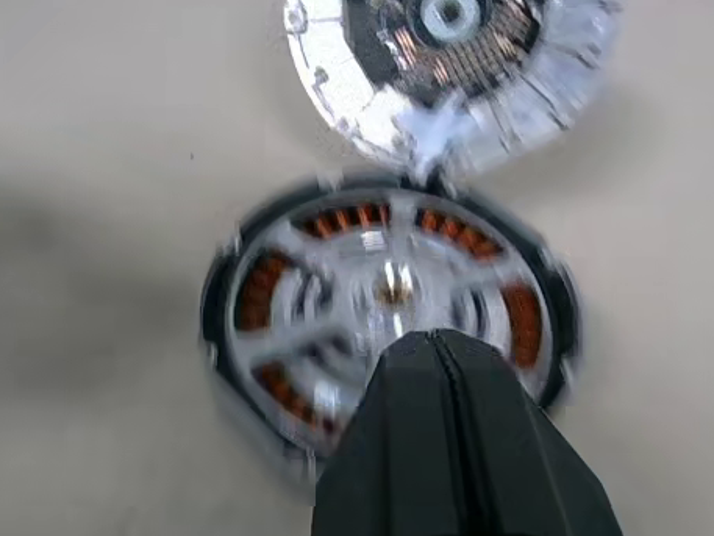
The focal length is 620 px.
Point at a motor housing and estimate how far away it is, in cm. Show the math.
Position in the image: (228, 316)
Edges: (216, 374), (547, 251)
Apparent span = √((547 - 216)² + (374 - 251)²) = 353 px
True span ≈ 9.0 cm
Distance = focal length · true span / apparent span = 620 · 9.0 / 353 = 15.8 cm
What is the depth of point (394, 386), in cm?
7.5
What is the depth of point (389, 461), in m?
0.064
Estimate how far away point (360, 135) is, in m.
0.176
